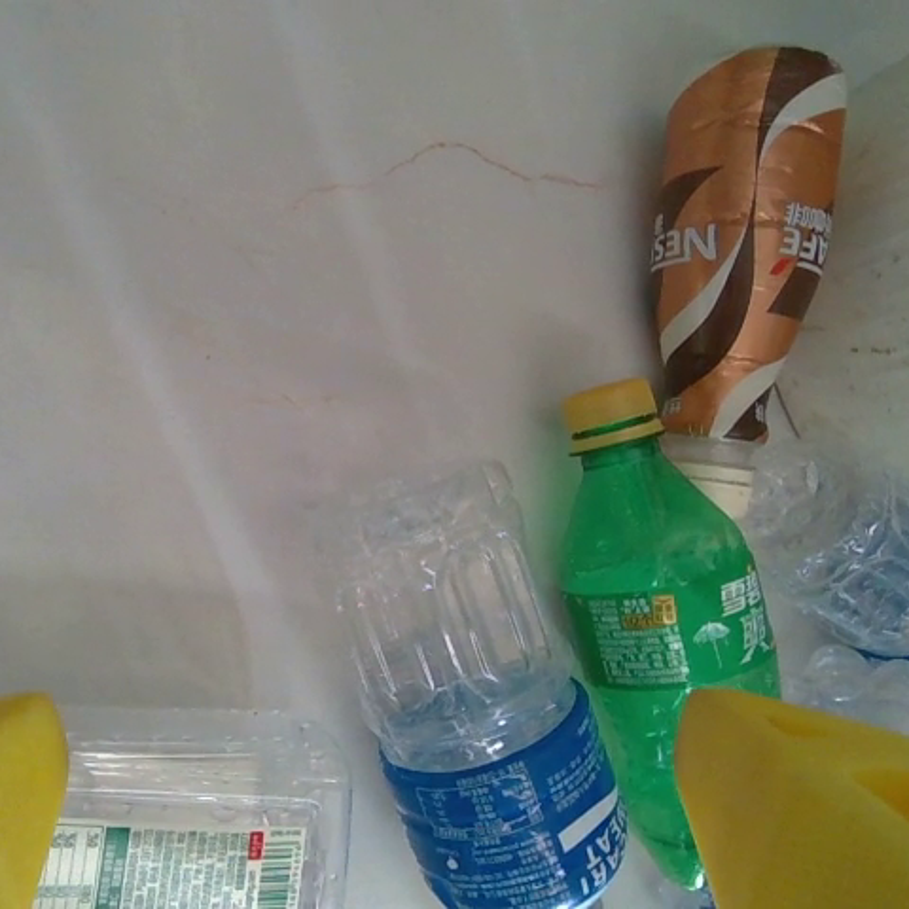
If the gripper's lateral error is its position minus the brown bottle at (735, 228)'s, with leftward positive in the camera view, is that error negative or positive? -> Positive.
Answer false or true: in the wrist camera view, the gripper is to the right of the green bottle at (659, 646). -> False.
Considering only the brown bottle at (735, 228) and the square bottle at (196, 817), is the brown bottle at (735, 228) in the background or the foreground? -> The background.
Slicing the image top to bottom at a point between the brown bottle at (735, 228) and the blue-labelled bottle at (480, 720), would the blue-labelled bottle at (480, 720) be in the left or right half? -> Left.
Of the square bottle at (196, 817) and the brown bottle at (735, 228), is the square bottle at (196, 817) the one that isn't nearer the camera? -> No.
If some code reports x(the square bottle at (196, 817)) > x(the blue-labelled bottle at (480, 720)) for this photo, which way across the image, left or right, does its x-axis run? -> Left.
